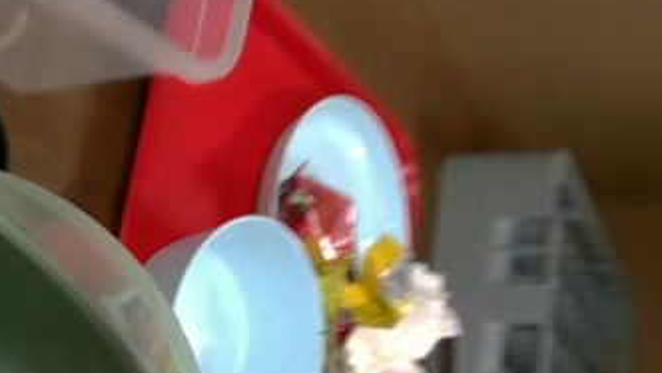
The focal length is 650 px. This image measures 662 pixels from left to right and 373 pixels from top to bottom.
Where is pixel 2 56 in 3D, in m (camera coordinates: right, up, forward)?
(-0.112, 0.045, 0.212)

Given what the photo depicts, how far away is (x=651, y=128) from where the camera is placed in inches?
31.86

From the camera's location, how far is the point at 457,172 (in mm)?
646

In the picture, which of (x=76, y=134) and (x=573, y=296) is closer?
(x=76, y=134)

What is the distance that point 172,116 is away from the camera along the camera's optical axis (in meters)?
0.321

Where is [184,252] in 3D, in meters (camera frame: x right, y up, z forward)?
(-0.064, -0.029, 0.277)

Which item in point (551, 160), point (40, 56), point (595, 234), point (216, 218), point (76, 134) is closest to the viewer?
point (40, 56)

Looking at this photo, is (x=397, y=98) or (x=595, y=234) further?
(x=595, y=234)

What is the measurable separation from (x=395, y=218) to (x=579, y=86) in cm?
33.1

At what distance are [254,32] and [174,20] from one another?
167 millimetres

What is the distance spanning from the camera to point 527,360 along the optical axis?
55.1 cm

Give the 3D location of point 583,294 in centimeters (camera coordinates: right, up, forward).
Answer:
(27.0, -12.0, 75.1)

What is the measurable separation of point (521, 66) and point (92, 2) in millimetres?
598

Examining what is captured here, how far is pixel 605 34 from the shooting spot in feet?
2.115

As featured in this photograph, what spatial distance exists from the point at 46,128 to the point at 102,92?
0.122 feet

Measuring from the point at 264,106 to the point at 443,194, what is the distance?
0.295 metres

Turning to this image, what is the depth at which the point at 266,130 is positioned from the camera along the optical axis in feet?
1.283

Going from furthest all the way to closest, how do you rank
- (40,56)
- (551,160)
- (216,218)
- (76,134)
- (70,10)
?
(551,160)
(216,218)
(76,134)
(40,56)
(70,10)

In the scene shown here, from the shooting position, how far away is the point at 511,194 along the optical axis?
0.613 meters

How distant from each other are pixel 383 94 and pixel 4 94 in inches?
13.67

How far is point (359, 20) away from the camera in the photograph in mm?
514

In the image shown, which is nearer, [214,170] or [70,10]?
[70,10]

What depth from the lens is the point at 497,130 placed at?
31.86 inches
